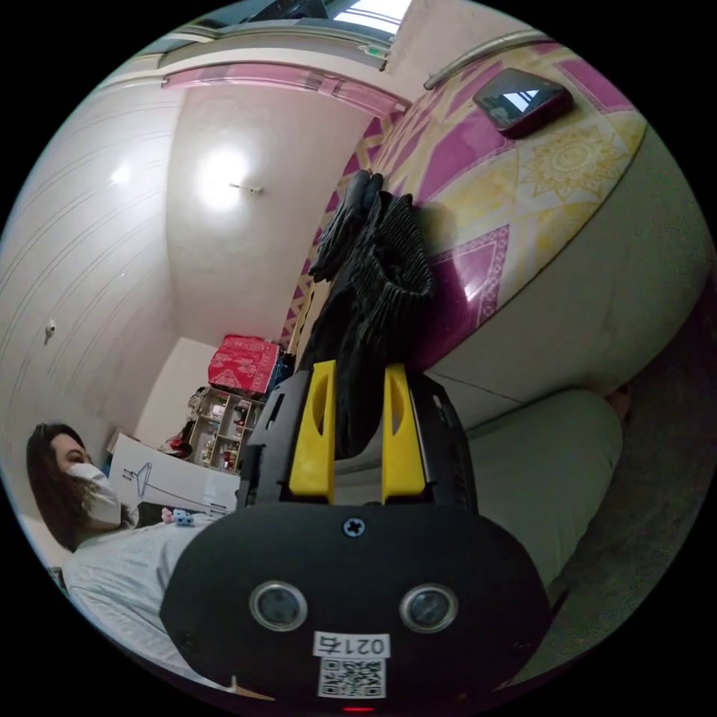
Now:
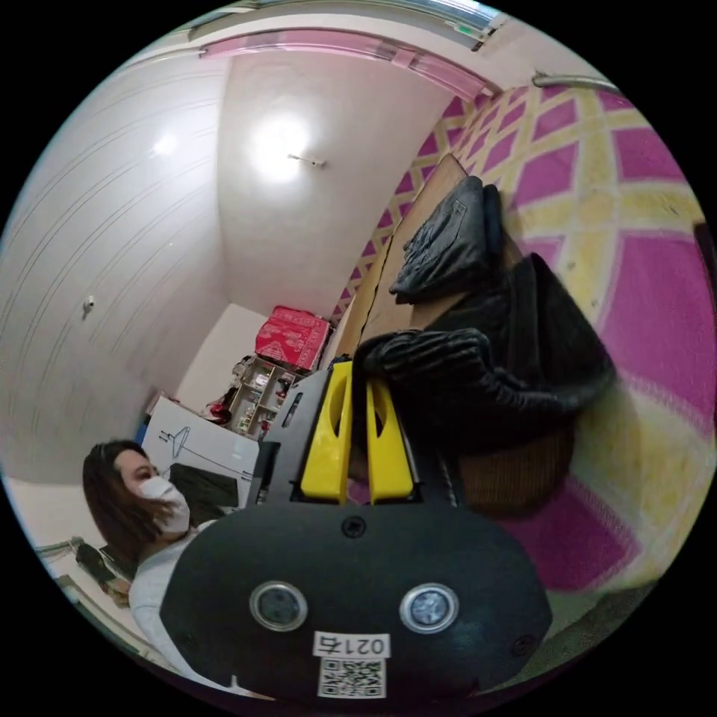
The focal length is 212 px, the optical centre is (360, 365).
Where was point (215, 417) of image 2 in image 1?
[176, 450]
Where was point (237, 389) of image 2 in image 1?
[195, 422]
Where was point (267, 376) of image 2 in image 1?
[223, 406]
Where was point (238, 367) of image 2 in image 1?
[193, 399]
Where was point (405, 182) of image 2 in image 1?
[333, 201]
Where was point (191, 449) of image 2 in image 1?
[156, 485]
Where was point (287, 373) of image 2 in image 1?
[242, 400]
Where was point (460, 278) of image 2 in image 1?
[346, 239]
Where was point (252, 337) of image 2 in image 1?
[204, 369]
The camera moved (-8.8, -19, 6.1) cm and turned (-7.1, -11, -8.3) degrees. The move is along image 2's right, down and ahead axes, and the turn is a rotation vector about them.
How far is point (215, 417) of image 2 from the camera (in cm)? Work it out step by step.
In image 1: (176, 450)
Lens distortion: too large to triangulate
Depth by eye ~ 236.0 cm
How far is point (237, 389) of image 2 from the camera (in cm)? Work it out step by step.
In image 1: (195, 422)
Lens distortion: too large to triangulate
Depth by eye ~ 280.6 cm
